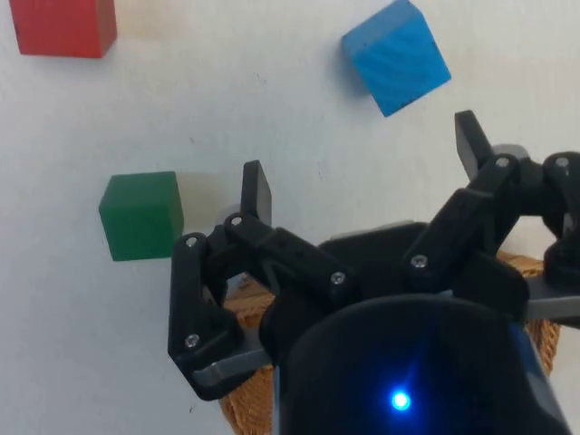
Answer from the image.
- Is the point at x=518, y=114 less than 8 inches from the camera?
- Nope.
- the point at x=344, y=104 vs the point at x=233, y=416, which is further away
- The point at x=233, y=416.
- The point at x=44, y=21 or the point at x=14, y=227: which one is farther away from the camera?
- The point at x=14, y=227.
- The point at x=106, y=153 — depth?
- 16.9 inches.
